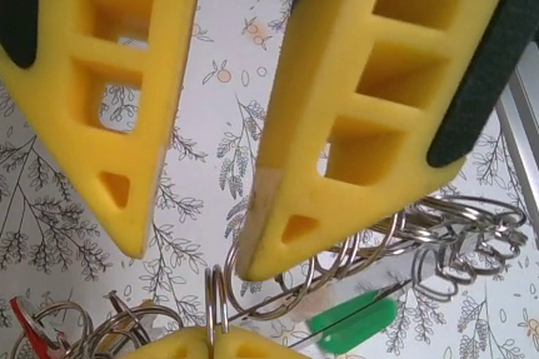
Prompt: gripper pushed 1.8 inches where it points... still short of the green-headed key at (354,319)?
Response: yes

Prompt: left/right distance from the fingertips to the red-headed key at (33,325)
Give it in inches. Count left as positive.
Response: 3.0

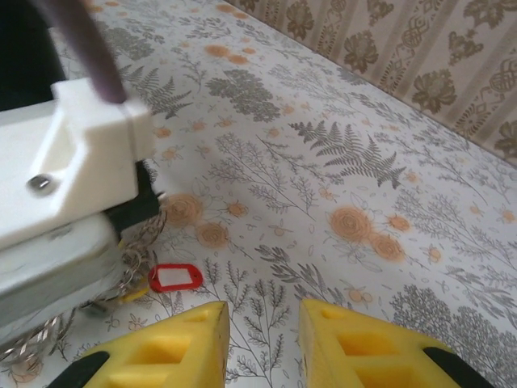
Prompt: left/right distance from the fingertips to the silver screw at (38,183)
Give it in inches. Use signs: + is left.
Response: 2.3

